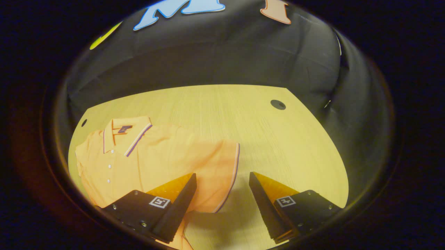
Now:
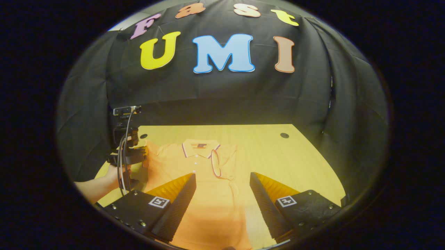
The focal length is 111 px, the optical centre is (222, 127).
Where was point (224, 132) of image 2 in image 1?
[166, 101]
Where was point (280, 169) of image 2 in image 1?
hidden
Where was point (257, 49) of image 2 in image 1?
out of view
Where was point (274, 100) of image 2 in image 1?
[259, 49]
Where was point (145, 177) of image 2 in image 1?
out of view
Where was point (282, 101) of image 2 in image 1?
[272, 53]
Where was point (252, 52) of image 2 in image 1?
out of view
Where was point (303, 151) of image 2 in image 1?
[312, 140]
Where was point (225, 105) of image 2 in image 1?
[173, 58]
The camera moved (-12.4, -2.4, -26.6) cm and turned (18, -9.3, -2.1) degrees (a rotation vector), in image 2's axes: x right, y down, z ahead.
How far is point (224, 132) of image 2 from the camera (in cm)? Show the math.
Same point in image 1: (166, 101)
Lens distortion: too large to triangulate
Depth ≈ 59.7 cm
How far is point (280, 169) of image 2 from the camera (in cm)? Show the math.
Same point in image 1: hidden, so can't triangulate
Depth ≈ 35.2 cm
